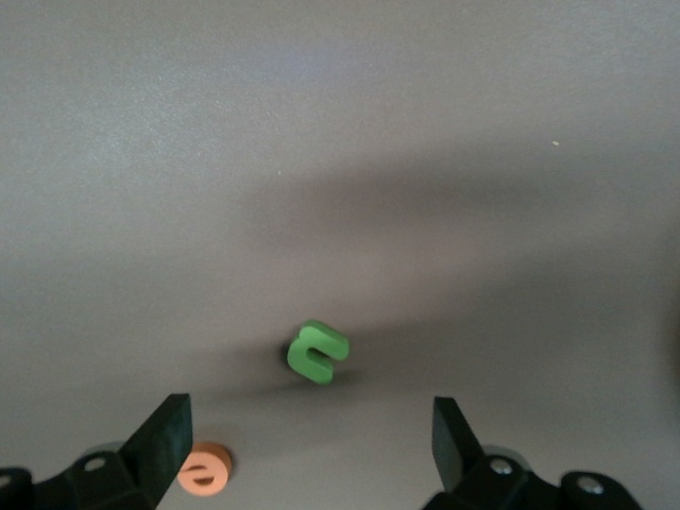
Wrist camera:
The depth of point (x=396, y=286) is 18.7 centimeters.
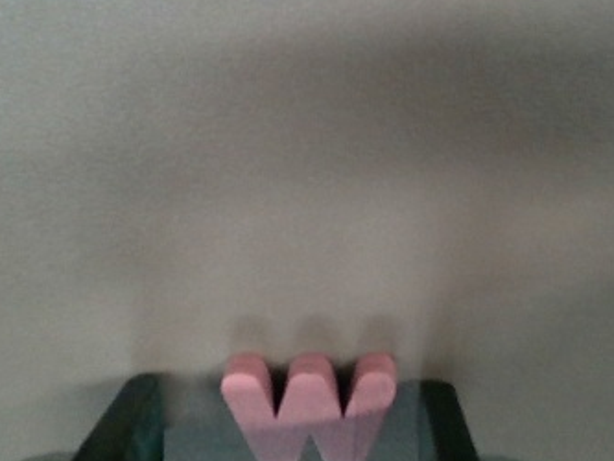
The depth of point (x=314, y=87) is 13.5 centimeters.
